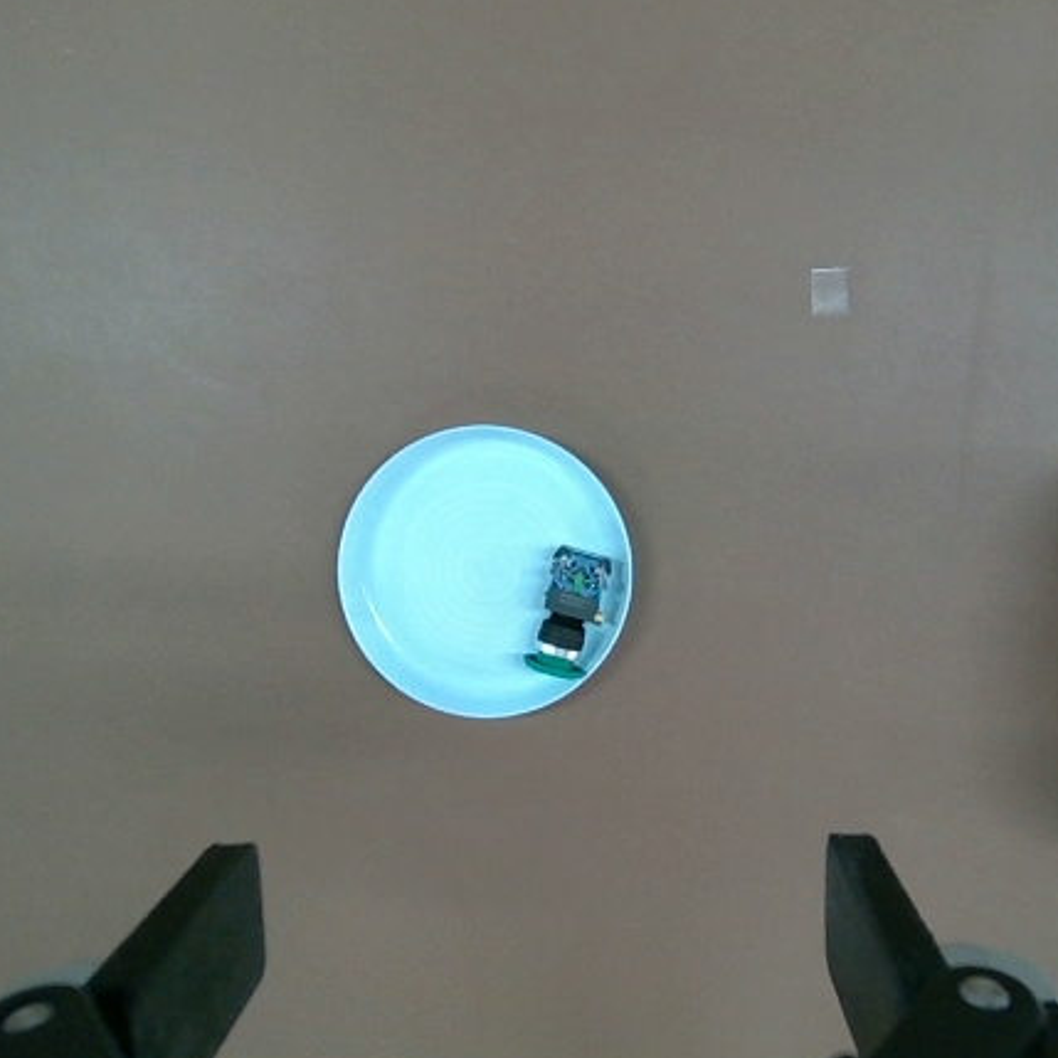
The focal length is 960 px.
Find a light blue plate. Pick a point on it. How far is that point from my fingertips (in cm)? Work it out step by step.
Where the fingertips would meet: at (549, 855), depth ≈ 16.4 cm
Light blue plate: at (457, 526), depth ≈ 60.9 cm
Ahead = object depth - fingertip depth = 60.9 - 16.4 = 44.5 cm
Right of the fingertips ≈ -8.6 cm
Down from the fingertips ≈ -4.2 cm
Total distance = sqrt(ahead^2 + right^2 + down^2) = sqrt(44.5^2 + (-8.6)^2 + (-4.2)^2) = 45.5 cm
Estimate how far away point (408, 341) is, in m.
0.605
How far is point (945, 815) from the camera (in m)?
0.620
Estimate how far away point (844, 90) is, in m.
0.591
